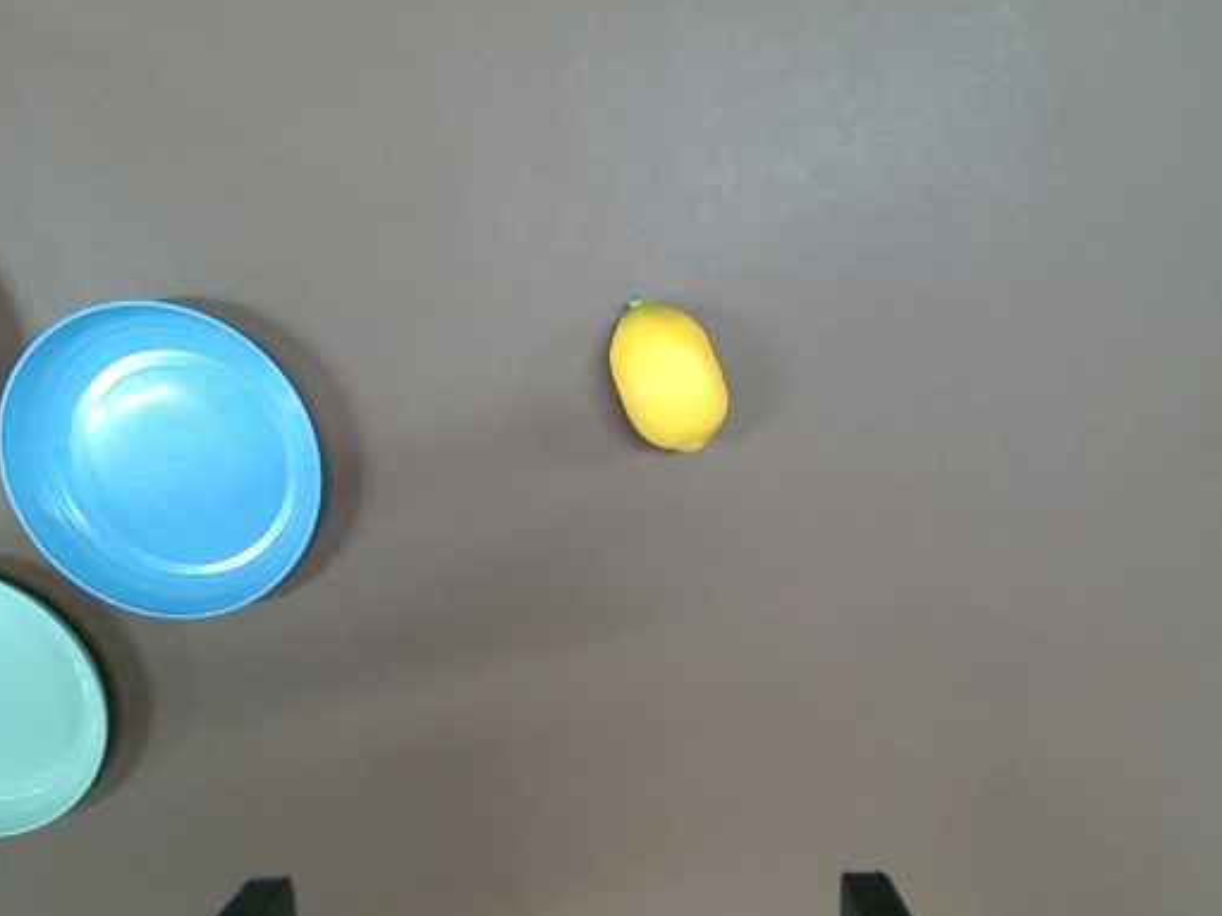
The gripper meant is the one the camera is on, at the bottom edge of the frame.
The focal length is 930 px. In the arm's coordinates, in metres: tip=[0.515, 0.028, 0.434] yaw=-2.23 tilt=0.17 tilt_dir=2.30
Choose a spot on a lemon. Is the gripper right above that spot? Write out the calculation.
Lemon: at (666, 369)
Spot straight below the gripper: (629, 454)
Offset right in the picture: about 0.022 m
Offset up in the picture: about 0.056 m
Picture right, in the arm's axes = (cos(yaw), sin(yaw)) = (cos(-2.23), sin(-2.23)) = (-0.612, -0.790)
Picture up, in the arm's axes = (-sin(yaw), cos(yaw)) = (0.790, -0.612)
Move = offset right * picture right + offset up * picture up = 0.022 * (-0.612, -0.790) + 0.056 * (0.790, -0.612) = (0.031, -0.052) m
Goal = tip + move = (0.515, 0.028) + (0.031, -0.052) = (0.546, -0.024) m
Distance to move = sqrt(0.031^2 + (-0.052)^2) = 0.061 m
Lined up (within 0.02 m)? 0.061 >= 0.02, so no
